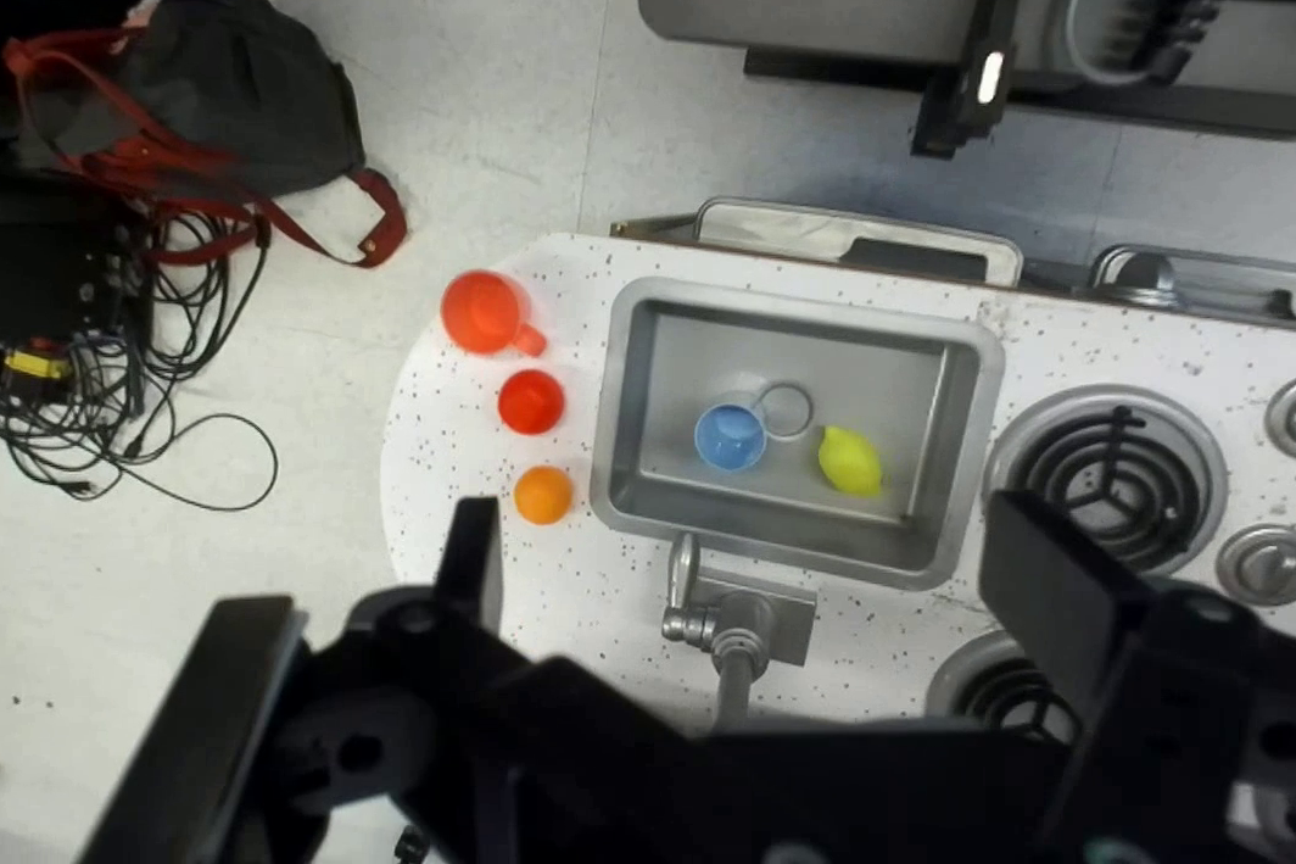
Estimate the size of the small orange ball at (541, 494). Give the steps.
Physical size ~ 4.3 cm
Edge pixels: (513, 494), (574, 494)
Size in pixels = 574 - 513 = 61 px
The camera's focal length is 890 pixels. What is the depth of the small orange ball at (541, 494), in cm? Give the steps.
Distance = focal length * physical size / size in pixels = 890 * 4.3 / 61 = 62.7 cm
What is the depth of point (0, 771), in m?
1.712
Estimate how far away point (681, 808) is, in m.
0.074
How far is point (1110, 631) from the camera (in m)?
0.125
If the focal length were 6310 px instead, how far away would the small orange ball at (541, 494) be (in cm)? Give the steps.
Distance = focal length * physical size / size in pixels = 6310 * 4.3 / 61 = 444.8 cm
